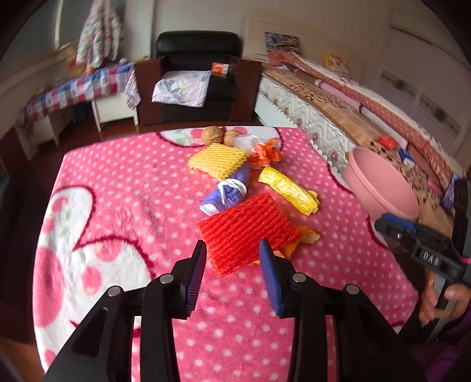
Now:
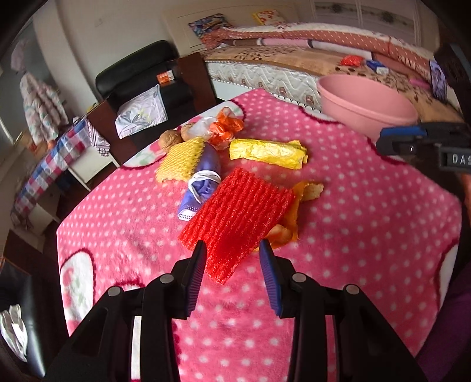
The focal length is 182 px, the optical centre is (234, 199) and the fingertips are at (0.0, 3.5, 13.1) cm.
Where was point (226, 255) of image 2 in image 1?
[235, 256]
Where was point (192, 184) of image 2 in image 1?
[223, 187]
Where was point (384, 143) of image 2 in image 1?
[380, 224]
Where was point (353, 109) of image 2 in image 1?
[367, 187]
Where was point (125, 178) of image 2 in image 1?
[157, 146]
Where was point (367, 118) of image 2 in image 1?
[374, 200]
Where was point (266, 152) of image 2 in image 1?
[289, 190]
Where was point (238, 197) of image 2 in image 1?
[259, 216]
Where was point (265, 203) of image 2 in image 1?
[277, 230]
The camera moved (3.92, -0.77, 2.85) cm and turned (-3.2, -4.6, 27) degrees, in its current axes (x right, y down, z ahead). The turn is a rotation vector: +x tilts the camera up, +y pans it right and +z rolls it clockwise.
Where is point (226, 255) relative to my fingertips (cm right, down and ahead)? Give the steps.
Match in image 1: (235, 256)
Lens distortion: small
Corrected for the turn = (235, 256) rotated by (3.2, 4.6, -27) degrees = (272, 236)
Disparity in x = 272 − 226 = 46 px
Pixels from centre = 272 − 234 = 38 px
Depth = (focal length × move right − pixels from centre × move ahead) ÷ disparity = (182 × 3.92 − 38 × 2.85) ÷ 46 = (713.44 − 108.3) ÷ 46 = 605.14 ÷ 46 = 13.2 cm
Right of the camera = (x − centre x) × depth ÷ focal length = (226 − 234) × 13.2 ÷ 182 = -0.6 cm
Down from the camera = (y − centre y) × depth ÷ focal length = (255 − 199) × 13.2 ÷ 182 = 4.1 cm
Offset = (right, down, depth) − fingertips = (-0.6, 4.1, 13.2) − (0.0, 3.5, 13.1) = (-0.6, 0.6, 0.1) cm
Between the fingers? yes
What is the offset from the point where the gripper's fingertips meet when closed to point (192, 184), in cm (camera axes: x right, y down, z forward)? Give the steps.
Match in image 1: (223, 187)
Lens distortion: small
Corrected for the turn = (223, 187) rotated by (3.2, 4.6, -27) degrees = (230, 180)
Disparity in x = 230 − 192 = 38 px
Pixels from centre = 230 − 234 = -4 px
Depth = (focal length × move right − pixels from centre × move ahead) ÷ disparity = (182 × 3.92 − (-4) × 2.85) ÷ 38 = (713.44 − (-11.4)) ÷ 38 = 724.84 ÷ 38 = 19.1 cm
Right of the camera = (x − centre x) × depth ÷ focal length = (192 − 234) × 19.1 ÷ 182 = -4.4 cm
Down from the camera = (y − centre y) × depth ÷ focal length = (184 − 199) × 19.1 ÷ 182 = -1.6 cm
Offset = (right, down, depth) − fingertips = (-4.4, -1.6, 19.1) − (0.0, 3.5, 13.1) = (-4.4, -5.1, 6.0) cm
Between the fingers? no
